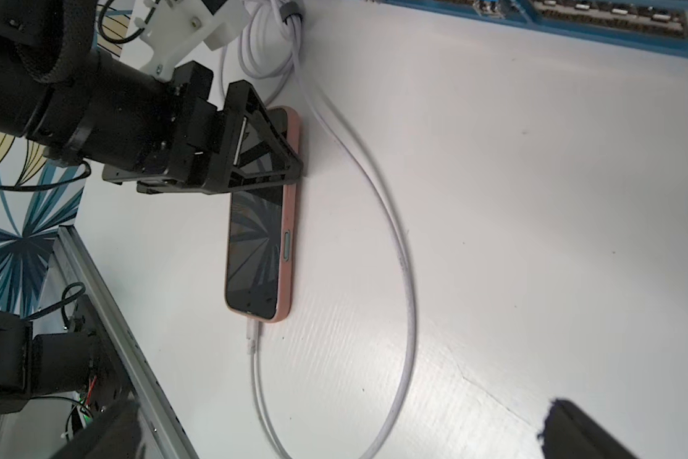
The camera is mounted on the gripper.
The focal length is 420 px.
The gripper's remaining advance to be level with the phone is 7.9 in.
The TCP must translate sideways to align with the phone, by 2.5 in left.
